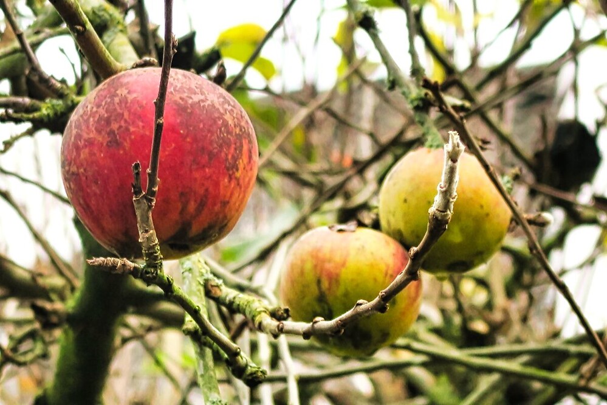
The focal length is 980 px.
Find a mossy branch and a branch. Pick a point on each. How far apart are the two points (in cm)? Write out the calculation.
Mossy branch: at (192, 311), depth ≈ 36.8 cm
Branch: at (361, 306), depth ≈ 34.5 cm
Gap across the image ≈ 6.2 cm
Depth gap = 36.8 − 34.5 = 2.3 cm
Distance = √(gap across the image² + depth gap²) = √(6.2² + 2.3²) = 6.6 cm
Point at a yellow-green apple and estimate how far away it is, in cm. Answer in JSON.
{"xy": [347, 283], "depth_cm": 46.1}
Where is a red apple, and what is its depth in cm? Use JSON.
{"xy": [183, 166], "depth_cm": 37.4}
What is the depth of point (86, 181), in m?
0.376
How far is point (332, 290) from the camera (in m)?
0.464
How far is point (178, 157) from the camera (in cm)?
37.3
